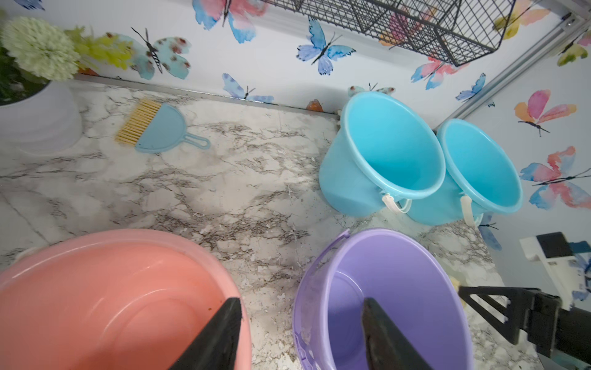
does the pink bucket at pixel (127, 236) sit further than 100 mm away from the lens yep
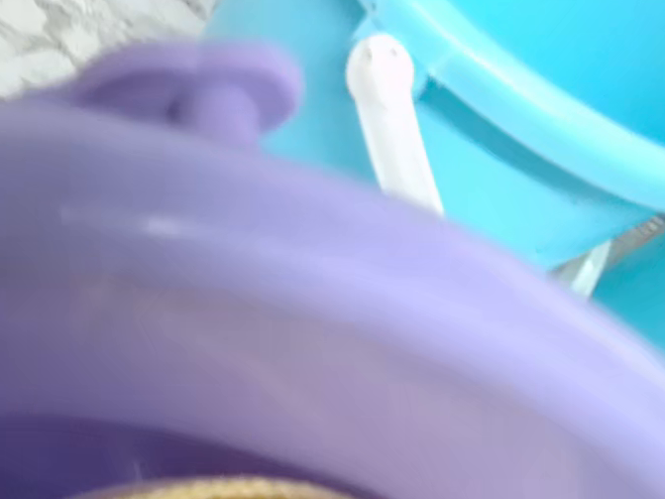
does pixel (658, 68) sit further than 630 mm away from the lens nope
